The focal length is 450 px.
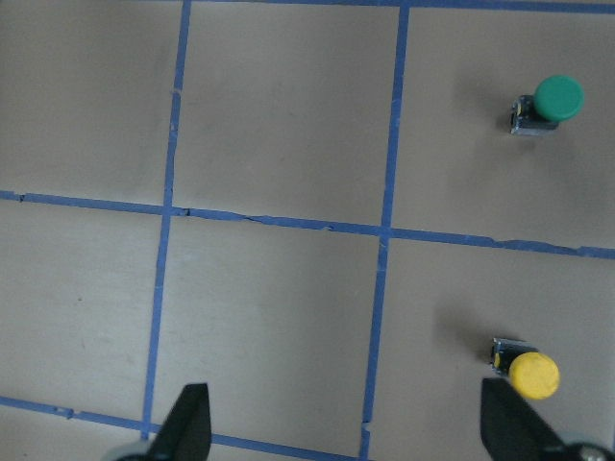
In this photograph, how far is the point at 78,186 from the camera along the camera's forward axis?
1.671 feet

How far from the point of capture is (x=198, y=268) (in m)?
0.49

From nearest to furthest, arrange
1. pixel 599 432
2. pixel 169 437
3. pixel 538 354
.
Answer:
pixel 169 437 < pixel 538 354 < pixel 599 432

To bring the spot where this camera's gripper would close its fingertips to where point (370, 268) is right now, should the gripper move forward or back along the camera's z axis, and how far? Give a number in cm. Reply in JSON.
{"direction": "forward", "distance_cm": 30.1}

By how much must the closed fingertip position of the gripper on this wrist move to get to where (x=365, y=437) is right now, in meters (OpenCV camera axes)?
(0.046, 0.155, 0.298)

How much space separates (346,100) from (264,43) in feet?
0.36

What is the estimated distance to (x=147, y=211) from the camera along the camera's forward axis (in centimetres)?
49.7

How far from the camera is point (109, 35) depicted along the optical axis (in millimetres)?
508

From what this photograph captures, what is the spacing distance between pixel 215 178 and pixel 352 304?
0.20 metres

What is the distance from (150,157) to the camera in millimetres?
498

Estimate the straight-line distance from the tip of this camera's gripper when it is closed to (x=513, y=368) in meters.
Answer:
0.27

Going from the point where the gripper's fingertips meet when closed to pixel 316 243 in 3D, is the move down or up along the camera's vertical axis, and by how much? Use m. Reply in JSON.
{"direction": "up", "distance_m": 0.044}

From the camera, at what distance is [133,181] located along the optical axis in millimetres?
500

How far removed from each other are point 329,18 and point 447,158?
0.634 feet

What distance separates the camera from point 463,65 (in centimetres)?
45.1

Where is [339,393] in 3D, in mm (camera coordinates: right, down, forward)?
(31, 169, 463)

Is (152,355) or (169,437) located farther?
(152,355)

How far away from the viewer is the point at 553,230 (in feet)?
1.43

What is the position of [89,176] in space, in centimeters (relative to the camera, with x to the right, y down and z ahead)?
(-25.0, -6.2, 50.8)

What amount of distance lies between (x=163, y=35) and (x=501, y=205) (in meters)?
0.41

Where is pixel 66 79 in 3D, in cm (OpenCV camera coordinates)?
(-28.0, -17.5, 51.4)

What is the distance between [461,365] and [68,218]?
1.499ft

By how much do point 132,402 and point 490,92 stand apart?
0.50m

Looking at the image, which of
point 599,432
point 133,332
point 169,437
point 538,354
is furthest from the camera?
point 133,332

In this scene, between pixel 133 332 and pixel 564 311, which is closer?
pixel 564 311

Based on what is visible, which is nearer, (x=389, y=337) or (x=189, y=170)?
(x=389, y=337)

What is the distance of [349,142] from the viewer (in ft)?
1.53
